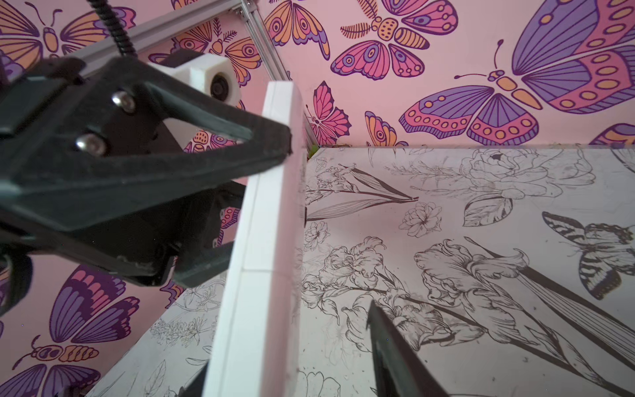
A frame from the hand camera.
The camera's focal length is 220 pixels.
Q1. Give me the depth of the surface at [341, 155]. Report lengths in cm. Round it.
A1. 57

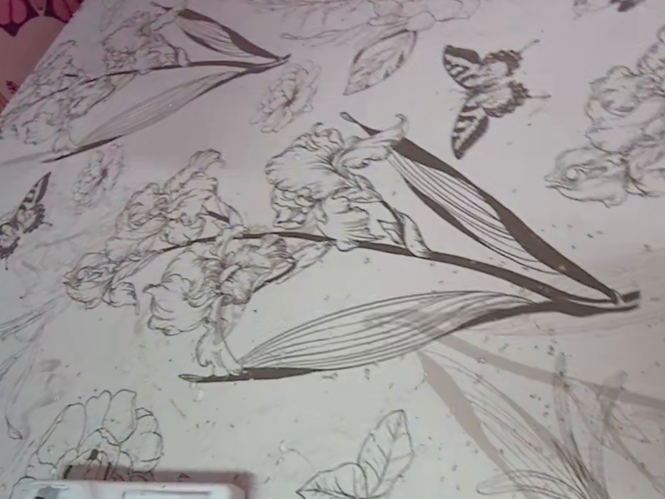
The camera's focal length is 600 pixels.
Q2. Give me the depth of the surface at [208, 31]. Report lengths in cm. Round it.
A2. 59

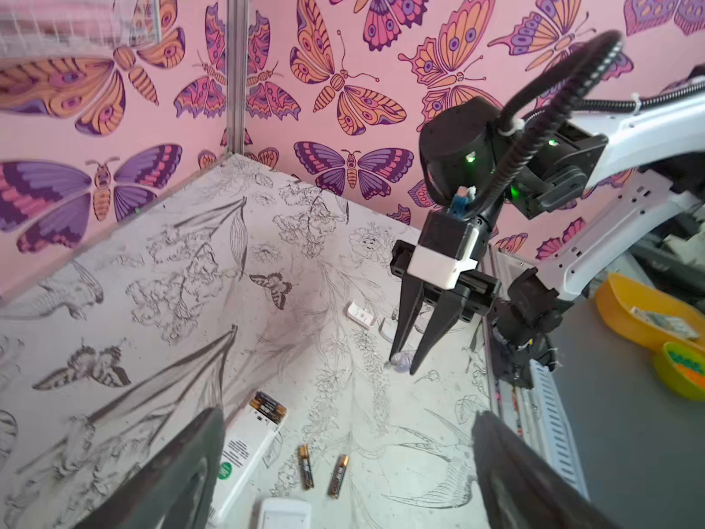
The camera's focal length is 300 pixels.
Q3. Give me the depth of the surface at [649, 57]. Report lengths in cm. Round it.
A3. 54

